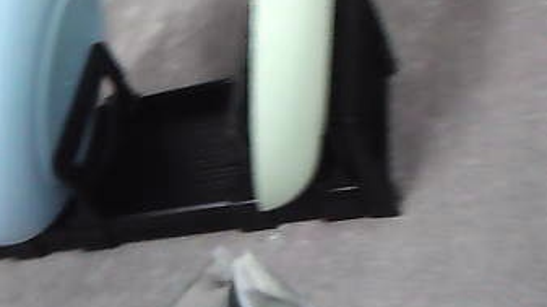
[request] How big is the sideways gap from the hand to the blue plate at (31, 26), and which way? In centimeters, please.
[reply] Left: 9.7 centimeters.
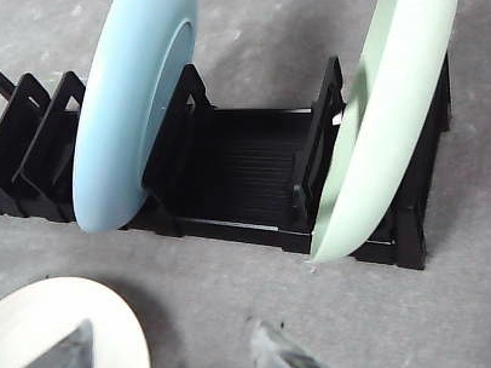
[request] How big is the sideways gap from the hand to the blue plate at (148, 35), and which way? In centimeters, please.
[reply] Left: 1.4 centimeters.
